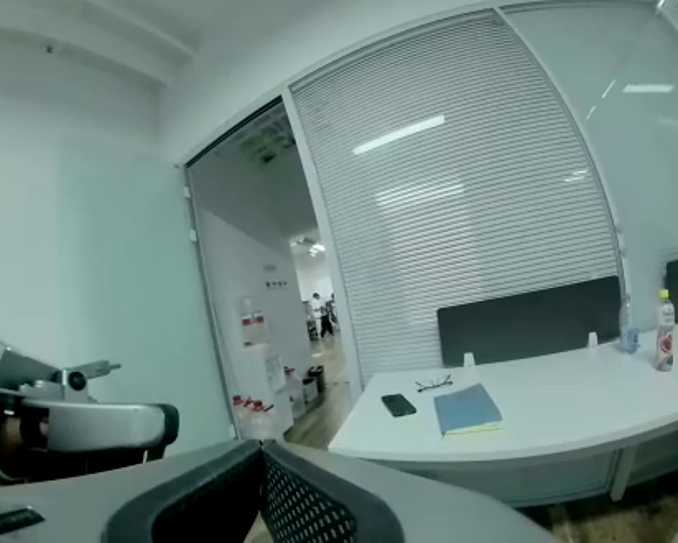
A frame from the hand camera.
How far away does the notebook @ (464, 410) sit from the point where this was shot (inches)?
about 23.2 in
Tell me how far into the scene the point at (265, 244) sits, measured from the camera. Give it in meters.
about 2.754 m
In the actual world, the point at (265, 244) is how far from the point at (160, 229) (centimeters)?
about 151.2 cm
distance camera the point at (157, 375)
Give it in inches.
about 38.7 in
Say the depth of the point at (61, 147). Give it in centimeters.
about 76.8 cm
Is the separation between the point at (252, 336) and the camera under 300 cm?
yes
